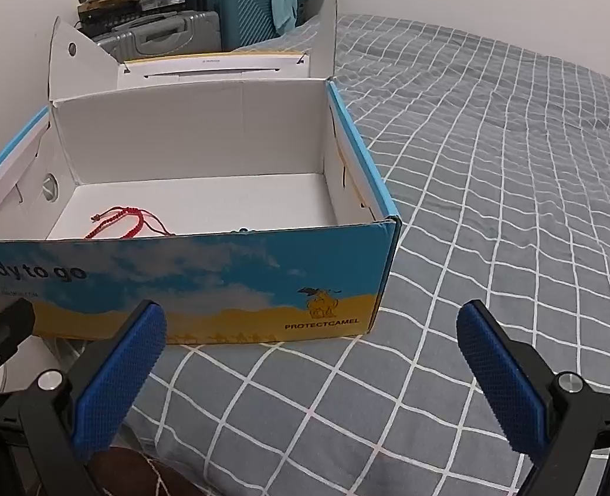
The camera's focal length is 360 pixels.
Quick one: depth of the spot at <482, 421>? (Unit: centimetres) around 20.9 centimetres
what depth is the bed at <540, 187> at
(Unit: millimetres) around 433 millimetres
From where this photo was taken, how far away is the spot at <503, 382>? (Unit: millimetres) around 80 millimetres
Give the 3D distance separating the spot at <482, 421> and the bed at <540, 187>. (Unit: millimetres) around 371 millimetres
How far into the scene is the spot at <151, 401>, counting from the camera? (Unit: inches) around 9.6 inches
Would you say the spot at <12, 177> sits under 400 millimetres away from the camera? yes
